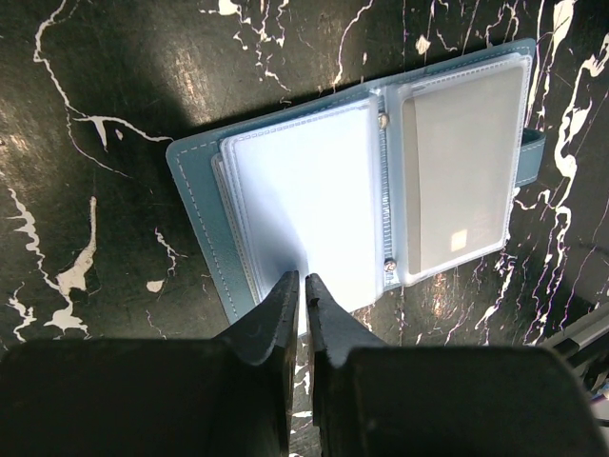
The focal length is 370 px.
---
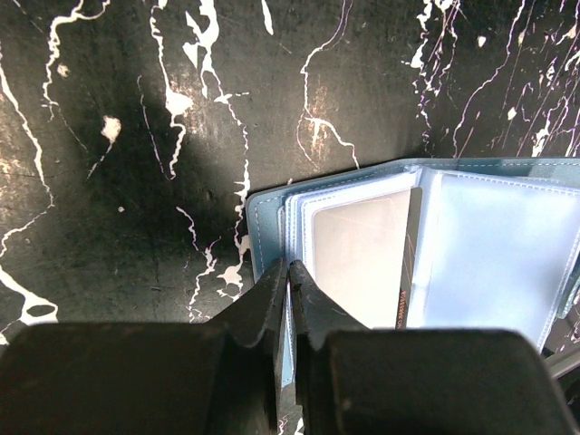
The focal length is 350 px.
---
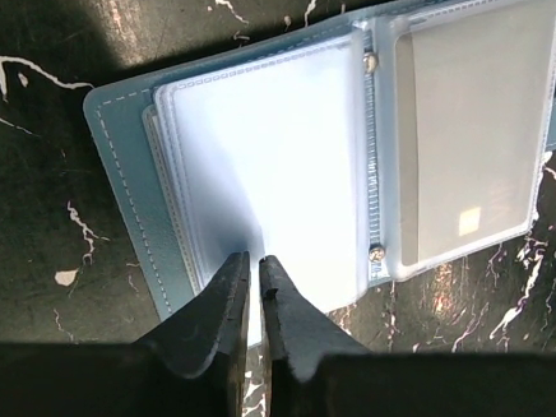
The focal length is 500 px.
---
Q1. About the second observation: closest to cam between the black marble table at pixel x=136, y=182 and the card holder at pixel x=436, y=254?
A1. the black marble table

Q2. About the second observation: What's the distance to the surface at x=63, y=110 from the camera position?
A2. 3.8 in

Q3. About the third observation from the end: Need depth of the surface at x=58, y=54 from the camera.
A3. 3.8 in

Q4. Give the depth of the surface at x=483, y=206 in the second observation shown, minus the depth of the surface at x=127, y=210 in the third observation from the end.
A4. 1.1 in

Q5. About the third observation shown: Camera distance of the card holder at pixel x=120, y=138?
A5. 4.9 in

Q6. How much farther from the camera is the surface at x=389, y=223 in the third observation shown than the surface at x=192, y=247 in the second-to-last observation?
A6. 1.7 in

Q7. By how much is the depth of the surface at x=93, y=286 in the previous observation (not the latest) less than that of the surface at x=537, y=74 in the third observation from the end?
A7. 2.1 in

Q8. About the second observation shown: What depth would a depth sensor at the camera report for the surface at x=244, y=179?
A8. 5.2 in

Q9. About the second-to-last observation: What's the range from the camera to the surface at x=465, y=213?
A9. 6.1 in

